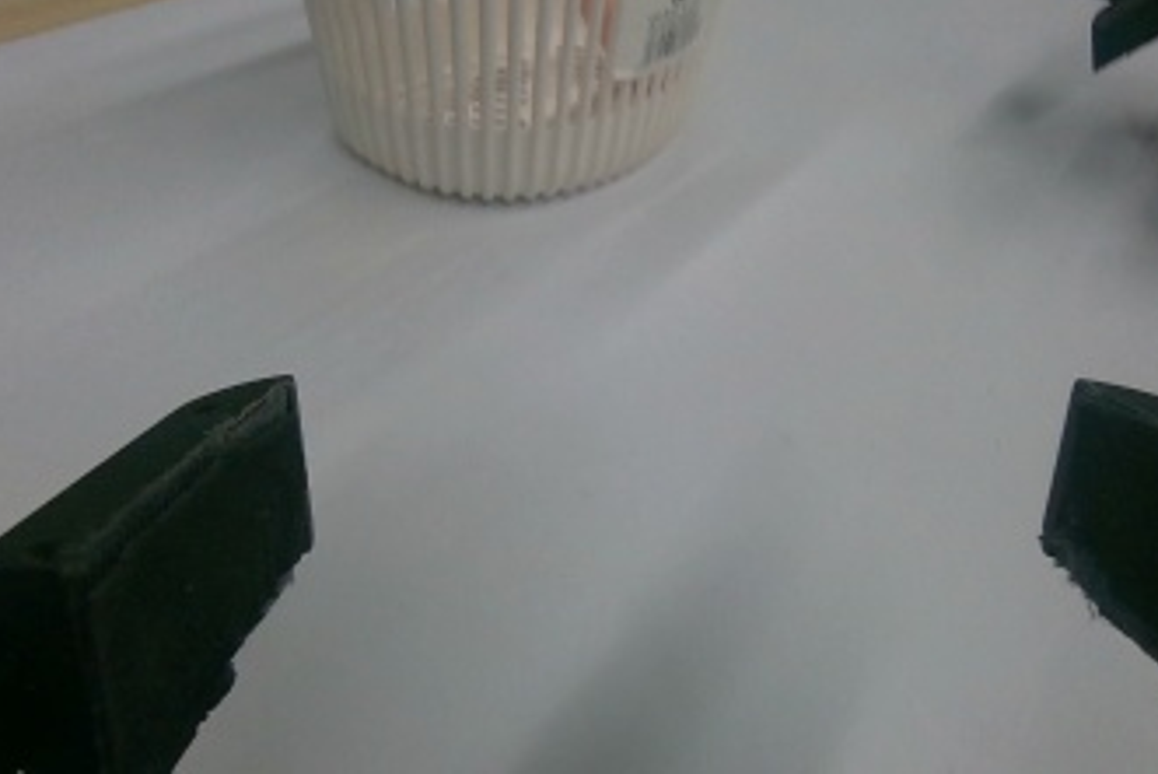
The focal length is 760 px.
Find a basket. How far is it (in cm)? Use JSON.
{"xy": [505, 54], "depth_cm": 22.1}
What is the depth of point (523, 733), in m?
0.154
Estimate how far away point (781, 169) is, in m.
0.304
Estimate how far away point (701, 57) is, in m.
0.269
